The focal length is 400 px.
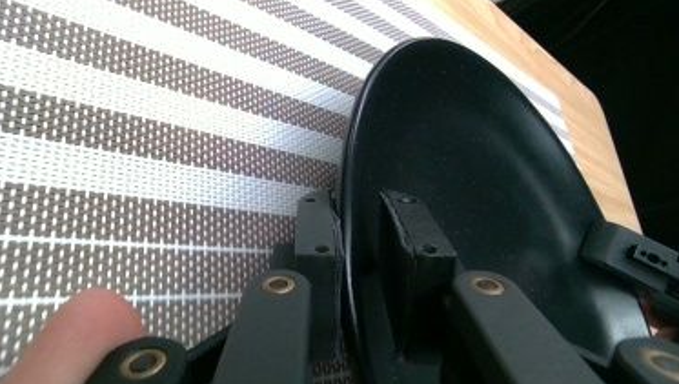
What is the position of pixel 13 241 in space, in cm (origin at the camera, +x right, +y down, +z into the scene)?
(-6.9, 1.0, 8.0)

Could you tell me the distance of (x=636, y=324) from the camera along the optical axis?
20.9 centimetres

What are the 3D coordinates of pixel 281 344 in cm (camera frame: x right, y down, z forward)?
(-0.9, 2.2, 5.6)

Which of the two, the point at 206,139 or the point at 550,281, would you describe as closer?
the point at 206,139

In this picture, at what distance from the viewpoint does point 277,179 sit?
0.431ft

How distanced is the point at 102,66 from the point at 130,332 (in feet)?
0.25

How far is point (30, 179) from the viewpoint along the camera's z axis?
0.278 feet

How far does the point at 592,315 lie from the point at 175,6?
0.775 ft

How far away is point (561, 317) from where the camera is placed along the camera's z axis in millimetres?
199

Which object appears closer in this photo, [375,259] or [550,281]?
[375,259]

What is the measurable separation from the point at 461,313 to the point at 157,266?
0.07m

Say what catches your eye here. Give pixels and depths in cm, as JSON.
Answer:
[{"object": "held plate", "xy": [483, 184], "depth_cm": 20.0}]

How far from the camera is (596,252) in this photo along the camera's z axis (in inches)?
8.40

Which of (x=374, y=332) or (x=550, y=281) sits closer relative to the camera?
(x=374, y=332)

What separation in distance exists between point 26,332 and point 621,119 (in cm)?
135.2

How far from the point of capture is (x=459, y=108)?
19.5 cm

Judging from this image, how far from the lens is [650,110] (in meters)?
1.06

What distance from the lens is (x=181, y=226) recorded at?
0.344 ft
